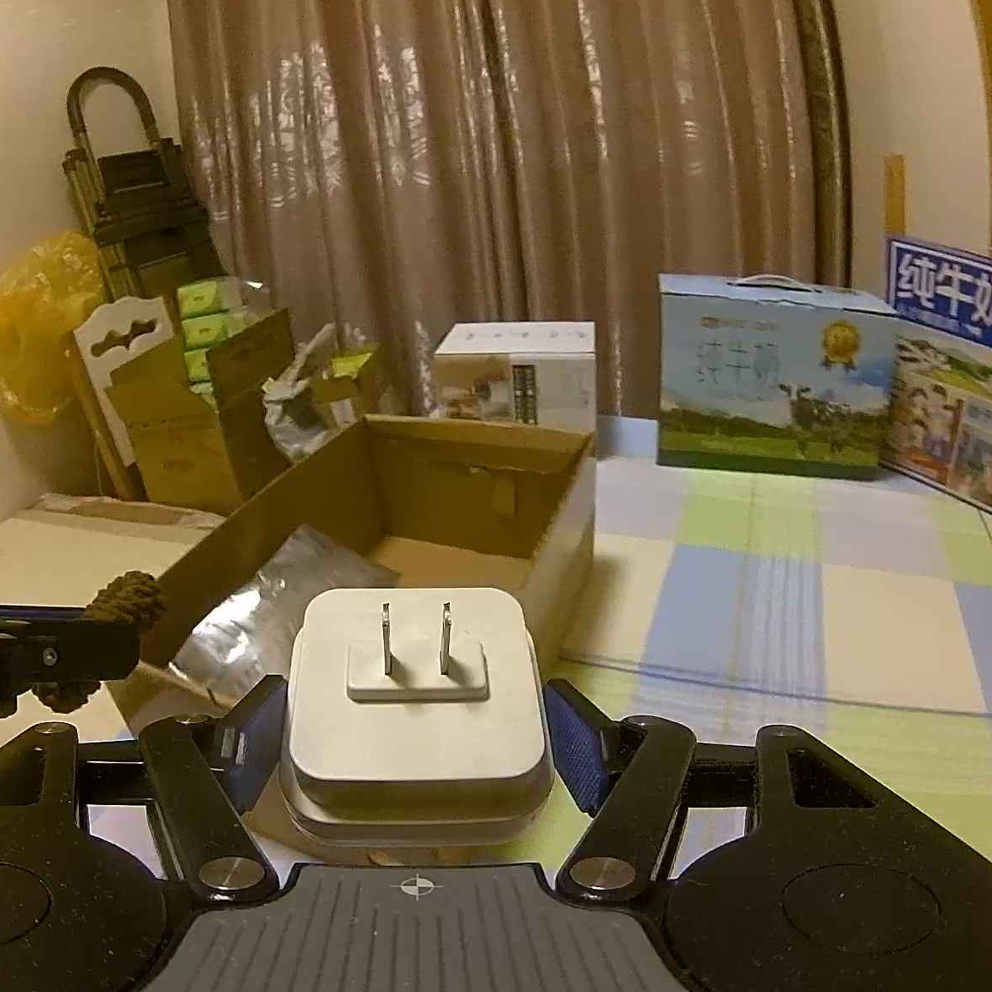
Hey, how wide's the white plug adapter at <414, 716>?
approx. 5 centimeters
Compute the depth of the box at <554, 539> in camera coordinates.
approx. 37 centimeters
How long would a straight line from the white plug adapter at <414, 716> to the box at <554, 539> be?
approx. 27 centimeters
